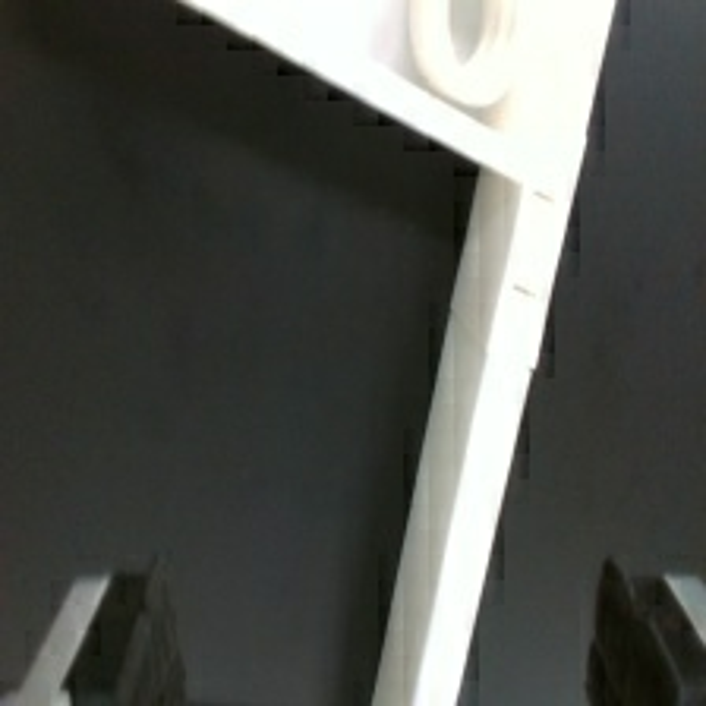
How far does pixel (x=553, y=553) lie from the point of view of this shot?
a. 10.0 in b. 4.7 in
a. 10.0 in
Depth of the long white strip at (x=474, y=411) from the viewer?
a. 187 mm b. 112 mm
a. 187 mm
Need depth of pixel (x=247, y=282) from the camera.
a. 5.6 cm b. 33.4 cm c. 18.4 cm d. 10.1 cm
c. 18.4 cm
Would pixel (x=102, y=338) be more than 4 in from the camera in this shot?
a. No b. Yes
b. Yes
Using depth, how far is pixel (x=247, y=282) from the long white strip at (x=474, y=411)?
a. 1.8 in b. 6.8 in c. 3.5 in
c. 3.5 in
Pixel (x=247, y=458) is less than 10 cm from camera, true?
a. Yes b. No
b. No
